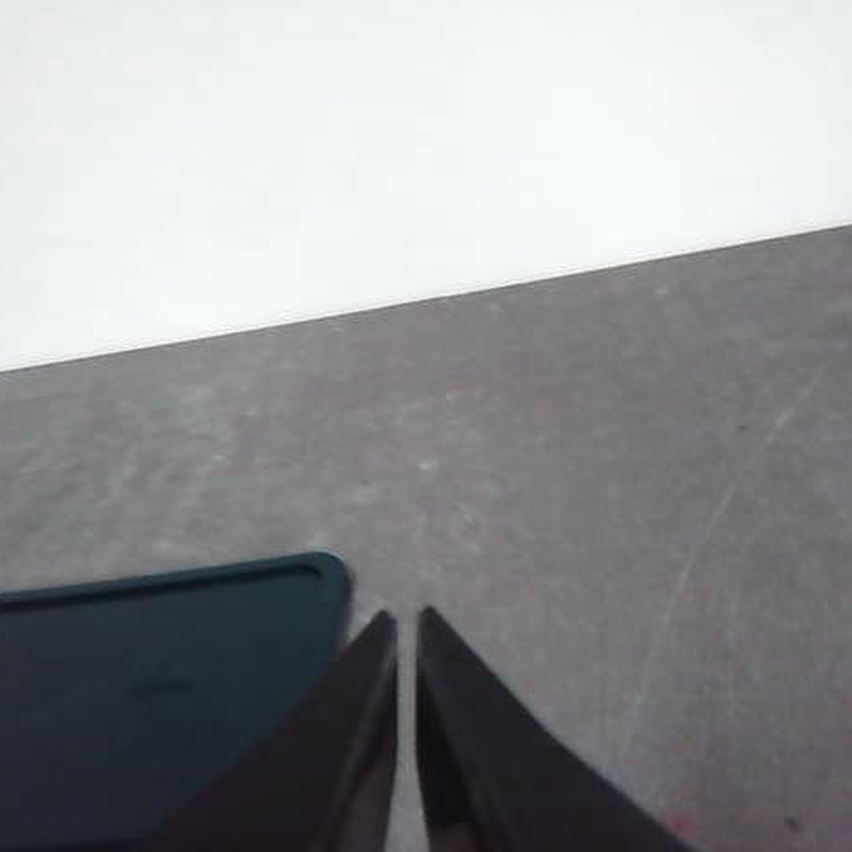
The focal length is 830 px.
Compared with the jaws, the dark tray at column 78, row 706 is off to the left.
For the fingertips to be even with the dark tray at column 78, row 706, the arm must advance 21.5 centimetres.
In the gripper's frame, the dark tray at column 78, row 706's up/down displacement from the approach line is 18.7 centimetres down.
